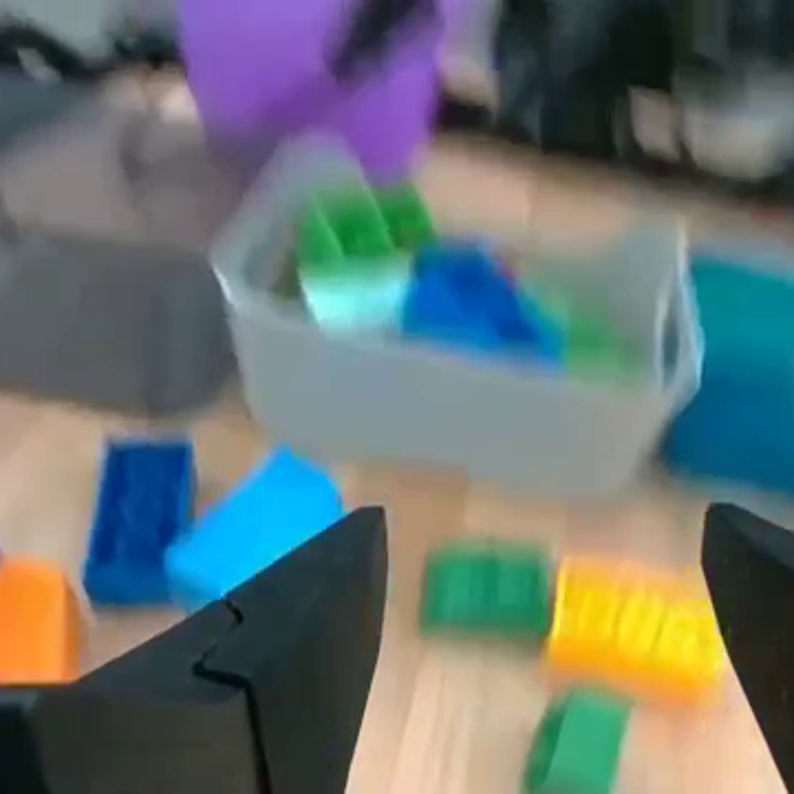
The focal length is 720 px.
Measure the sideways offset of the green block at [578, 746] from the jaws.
right: 2.3 centimeters
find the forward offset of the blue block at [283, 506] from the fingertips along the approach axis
approximately 14.0 centimeters
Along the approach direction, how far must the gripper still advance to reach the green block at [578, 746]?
approximately 7.8 centimeters
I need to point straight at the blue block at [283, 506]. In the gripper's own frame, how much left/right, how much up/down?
left: 8.1 centimeters, then down: 7.1 centimeters
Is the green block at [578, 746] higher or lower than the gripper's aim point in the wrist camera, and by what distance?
down: 12.4 centimeters
